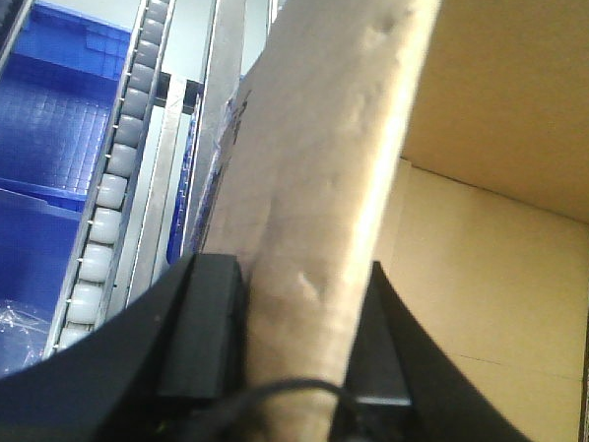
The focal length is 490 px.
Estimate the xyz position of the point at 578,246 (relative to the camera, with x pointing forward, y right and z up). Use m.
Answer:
(0.393, 0.221, -0.019)

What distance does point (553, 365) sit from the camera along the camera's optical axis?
0.37 m

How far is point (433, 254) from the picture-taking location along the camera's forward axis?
0.36 meters

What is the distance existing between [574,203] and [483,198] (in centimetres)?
6.2

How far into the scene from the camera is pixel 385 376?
0.08 meters

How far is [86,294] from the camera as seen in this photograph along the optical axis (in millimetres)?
428

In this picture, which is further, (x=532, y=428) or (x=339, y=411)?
(x=532, y=428)

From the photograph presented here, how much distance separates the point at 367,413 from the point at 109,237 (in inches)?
16.53

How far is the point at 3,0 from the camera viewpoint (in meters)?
0.50

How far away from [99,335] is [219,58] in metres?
0.46

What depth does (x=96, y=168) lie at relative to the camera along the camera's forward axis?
0.47 m

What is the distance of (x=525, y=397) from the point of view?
359mm

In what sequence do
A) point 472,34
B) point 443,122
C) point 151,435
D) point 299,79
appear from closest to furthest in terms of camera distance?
1. point 151,435
2. point 299,79
3. point 472,34
4. point 443,122

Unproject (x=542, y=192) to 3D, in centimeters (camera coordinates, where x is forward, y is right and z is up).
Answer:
(35.9, 17.8, 2.1)

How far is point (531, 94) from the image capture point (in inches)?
9.28

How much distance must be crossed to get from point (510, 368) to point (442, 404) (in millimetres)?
328

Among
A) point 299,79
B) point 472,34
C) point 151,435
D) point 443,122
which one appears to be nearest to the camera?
point 151,435

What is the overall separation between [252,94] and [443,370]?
15.0cm

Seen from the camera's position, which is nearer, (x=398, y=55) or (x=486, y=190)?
(x=398, y=55)

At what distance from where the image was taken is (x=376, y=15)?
8.6cm

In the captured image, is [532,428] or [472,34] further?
[532,428]

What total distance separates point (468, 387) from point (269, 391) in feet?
0.10

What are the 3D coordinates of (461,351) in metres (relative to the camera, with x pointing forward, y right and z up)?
(0.351, 0.116, -0.091)
